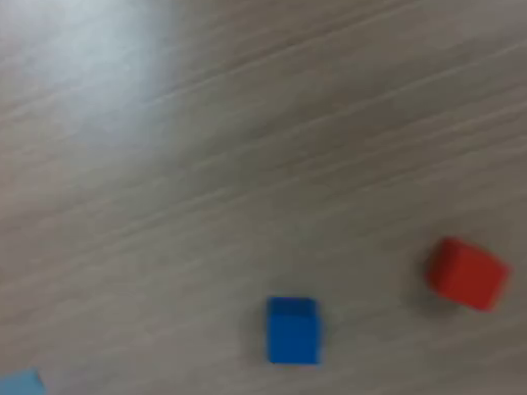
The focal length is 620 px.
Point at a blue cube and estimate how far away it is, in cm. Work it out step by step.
Pixel: (293, 332)
Opposite edges: (294, 297), (294, 363)
Span in pixels = 363 − 297 = 66 px
Actual span ≈ 3.5 cm
Depth = focal length × actual span / span in pixels = 620 × 3.5 / 66 = 32.9 cm
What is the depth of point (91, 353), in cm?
34.1
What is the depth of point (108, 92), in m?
0.32
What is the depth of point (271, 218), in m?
0.32
